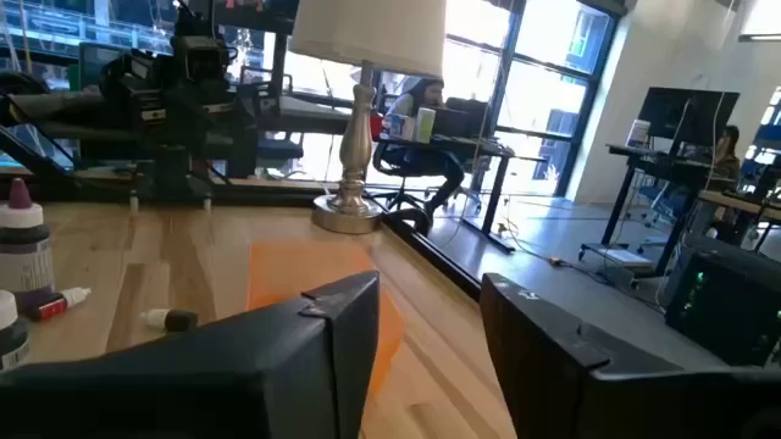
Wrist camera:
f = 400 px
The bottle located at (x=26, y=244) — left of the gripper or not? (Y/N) Y.
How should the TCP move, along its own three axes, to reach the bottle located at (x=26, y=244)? Left 32.9 cm, down 8.0 cm, forward 21.1 cm.
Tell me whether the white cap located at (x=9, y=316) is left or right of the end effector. Left.
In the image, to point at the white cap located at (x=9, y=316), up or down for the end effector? Down.
